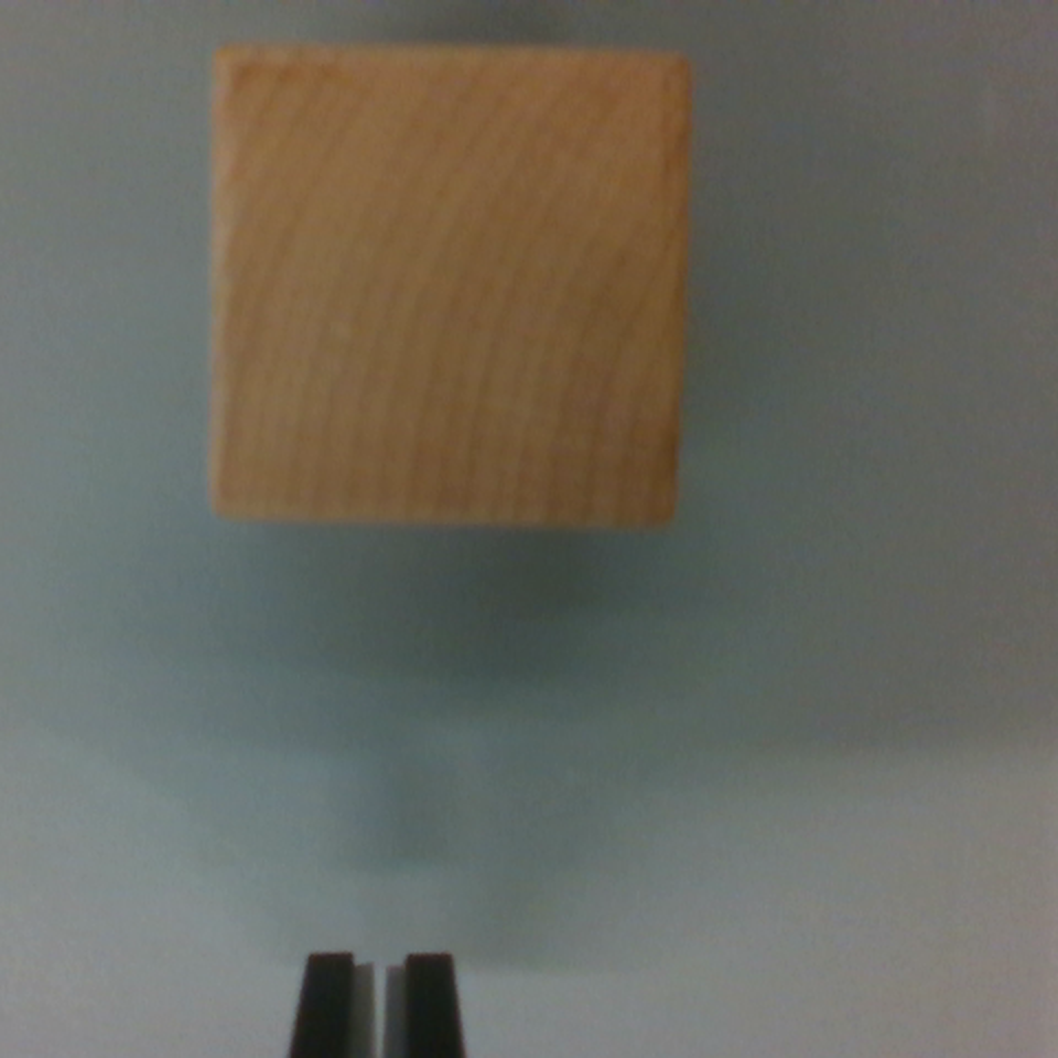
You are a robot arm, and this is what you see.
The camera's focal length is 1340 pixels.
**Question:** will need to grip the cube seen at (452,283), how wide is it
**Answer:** 44 mm

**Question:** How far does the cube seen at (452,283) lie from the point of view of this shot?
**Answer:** 124 mm

